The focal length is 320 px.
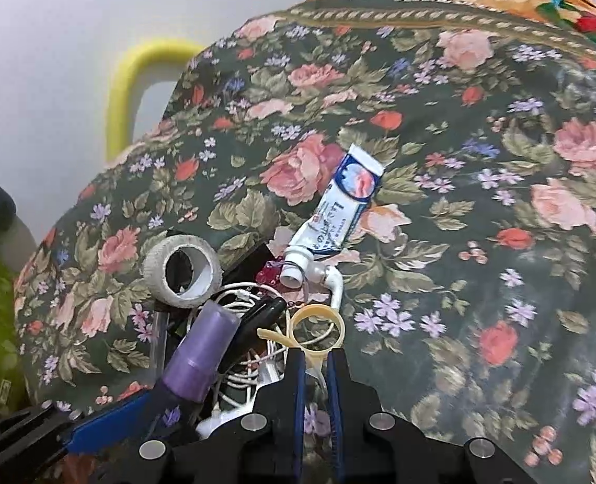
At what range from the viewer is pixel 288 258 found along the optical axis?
178 millimetres

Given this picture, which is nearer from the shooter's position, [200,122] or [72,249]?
[72,249]

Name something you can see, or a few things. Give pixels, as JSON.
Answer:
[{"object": "tan plastic ring", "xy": [317, 329]}, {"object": "black pen", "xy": [262, 313]}]

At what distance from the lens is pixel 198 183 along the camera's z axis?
9.93 inches

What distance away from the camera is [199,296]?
0.507 ft

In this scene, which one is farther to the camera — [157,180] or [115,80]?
[115,80]

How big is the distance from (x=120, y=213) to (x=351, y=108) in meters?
0.214

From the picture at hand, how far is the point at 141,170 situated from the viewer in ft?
0.898

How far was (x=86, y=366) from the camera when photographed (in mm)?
160

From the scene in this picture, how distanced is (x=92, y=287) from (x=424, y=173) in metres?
0.251

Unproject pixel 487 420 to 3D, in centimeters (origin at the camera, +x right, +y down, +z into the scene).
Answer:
(8.2, 7.5, 10.5)

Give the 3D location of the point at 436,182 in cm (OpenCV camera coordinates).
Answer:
(8.8, -4.0, 19.1)

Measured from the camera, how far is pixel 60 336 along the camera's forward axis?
0.187m

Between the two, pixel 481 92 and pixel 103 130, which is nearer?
pixel 481 92

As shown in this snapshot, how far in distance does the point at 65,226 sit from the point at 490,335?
0.376 metres

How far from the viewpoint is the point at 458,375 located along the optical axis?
123 millimetres

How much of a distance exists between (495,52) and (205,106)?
302 mm

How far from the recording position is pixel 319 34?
0.340 m
